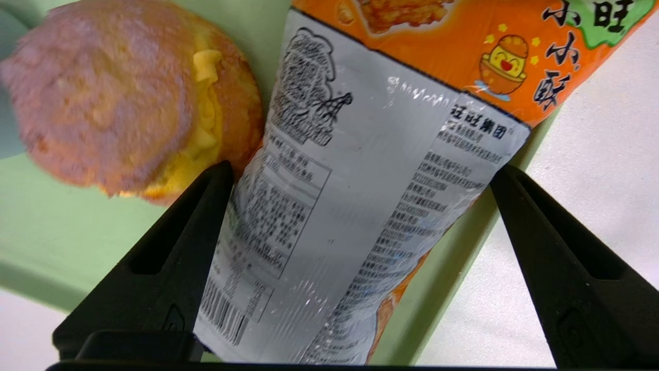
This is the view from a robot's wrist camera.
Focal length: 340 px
pixel (x=471, y=72) observed depth (cm):
8
pixel (x=360, y=41) distance from the snack packet located at (x=360, y=181) (cm):
3
the bun located at (x=134, y=98) depth estimate (cm):
10
distant one of pixel (x=567, y=158), pixel (x=393, y=253):
pixel (x=567, y=158)
